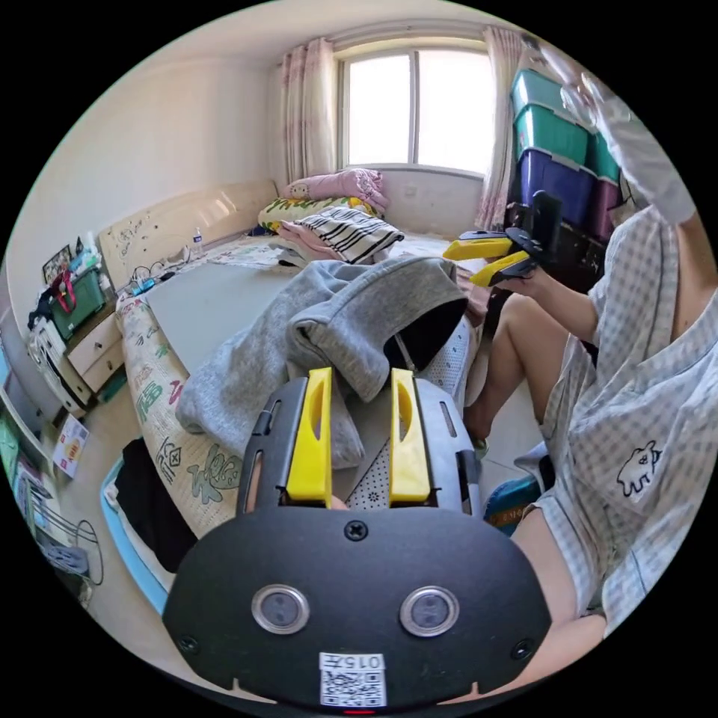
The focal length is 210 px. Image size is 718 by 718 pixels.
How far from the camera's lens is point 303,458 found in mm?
71

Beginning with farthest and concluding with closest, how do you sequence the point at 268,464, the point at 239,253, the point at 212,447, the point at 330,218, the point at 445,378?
the point at 239,253 > the point at 330,218 > the point at 445,378 > the point at 212,447 > the point at 268,464

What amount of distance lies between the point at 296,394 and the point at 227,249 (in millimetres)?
1961

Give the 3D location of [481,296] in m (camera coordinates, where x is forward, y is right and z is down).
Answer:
(0.605, 0.396, -0.228)

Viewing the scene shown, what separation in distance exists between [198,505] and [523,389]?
1443 mm

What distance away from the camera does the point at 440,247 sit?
120.9cm

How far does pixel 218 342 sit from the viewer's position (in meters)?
0.426

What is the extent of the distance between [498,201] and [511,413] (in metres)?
1.483

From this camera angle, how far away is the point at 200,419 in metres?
0.235

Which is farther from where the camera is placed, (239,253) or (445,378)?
(239,253)

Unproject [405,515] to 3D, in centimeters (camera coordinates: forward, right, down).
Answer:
(4.8, 1.2, 4.1)

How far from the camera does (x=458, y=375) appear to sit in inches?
14.53

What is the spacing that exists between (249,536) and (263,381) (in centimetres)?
24.5

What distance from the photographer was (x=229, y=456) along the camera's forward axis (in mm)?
246

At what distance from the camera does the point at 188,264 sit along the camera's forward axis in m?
1.226

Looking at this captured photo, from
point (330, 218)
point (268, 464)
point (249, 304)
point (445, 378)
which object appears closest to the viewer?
point (268, 464)

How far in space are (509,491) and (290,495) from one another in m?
0.816

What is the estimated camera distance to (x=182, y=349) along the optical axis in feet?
1.361

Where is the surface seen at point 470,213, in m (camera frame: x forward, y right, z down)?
(1.354, 0.928, -1.290)

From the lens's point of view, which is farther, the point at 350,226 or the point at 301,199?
the point at 301,199

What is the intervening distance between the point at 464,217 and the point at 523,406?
1.567 meters

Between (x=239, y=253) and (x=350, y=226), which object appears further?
(x=239, y=253)

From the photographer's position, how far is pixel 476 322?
538 millimetres
